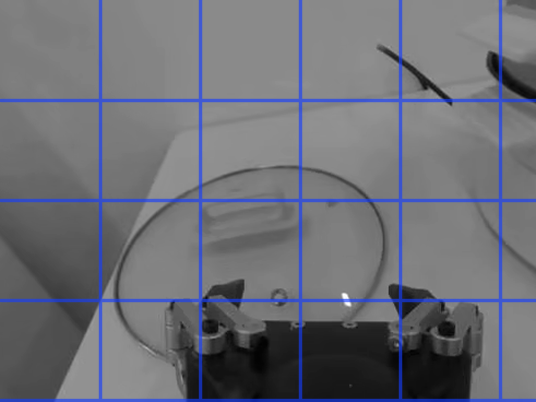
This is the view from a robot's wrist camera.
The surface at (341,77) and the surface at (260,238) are 36.0 centimeters apart.
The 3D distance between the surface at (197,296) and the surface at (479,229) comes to 28.4 centimeters.
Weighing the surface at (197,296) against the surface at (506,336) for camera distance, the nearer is the surface at (506,336).
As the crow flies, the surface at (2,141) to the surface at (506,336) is 78.0 centimeters.
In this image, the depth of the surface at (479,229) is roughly 34.4 centimeters.
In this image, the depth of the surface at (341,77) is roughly 60.6 centimeters.
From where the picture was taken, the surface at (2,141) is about 65.7 centimeters away.
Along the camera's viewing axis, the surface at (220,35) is 56.6 centimeters out.
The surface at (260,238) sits 38.7 centimeters from the camera.
